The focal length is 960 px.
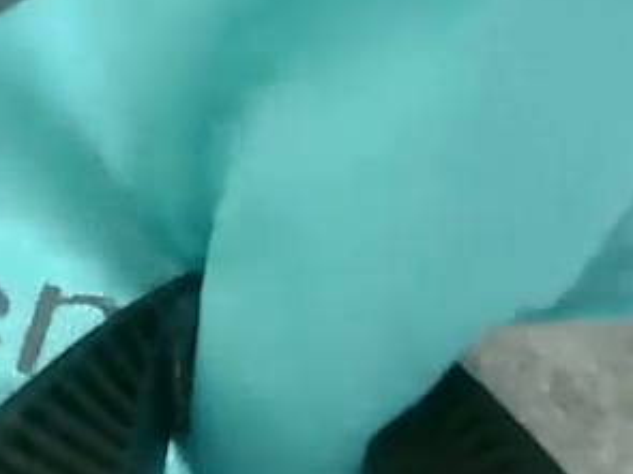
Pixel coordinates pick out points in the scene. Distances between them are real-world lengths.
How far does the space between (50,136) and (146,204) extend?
0.015 m

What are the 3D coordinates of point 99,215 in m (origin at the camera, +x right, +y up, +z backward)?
(-0.029, 0.003, -0.128)

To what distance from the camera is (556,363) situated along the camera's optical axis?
0.138 m

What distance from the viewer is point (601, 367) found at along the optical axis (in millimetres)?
138

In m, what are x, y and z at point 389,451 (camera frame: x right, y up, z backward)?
(0.008, -0.022, -0.103)

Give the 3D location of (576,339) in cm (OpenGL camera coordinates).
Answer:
(3.6, -1.4, -13.6)

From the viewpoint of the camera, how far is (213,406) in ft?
0.388

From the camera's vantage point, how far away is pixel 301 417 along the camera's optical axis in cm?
11.5

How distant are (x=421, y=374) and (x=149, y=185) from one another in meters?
0.042

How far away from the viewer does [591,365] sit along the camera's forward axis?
138 mm

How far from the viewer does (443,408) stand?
108 mm

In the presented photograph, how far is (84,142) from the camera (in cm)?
12.4

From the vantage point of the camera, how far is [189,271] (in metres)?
0.129

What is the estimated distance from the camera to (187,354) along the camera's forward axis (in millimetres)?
120
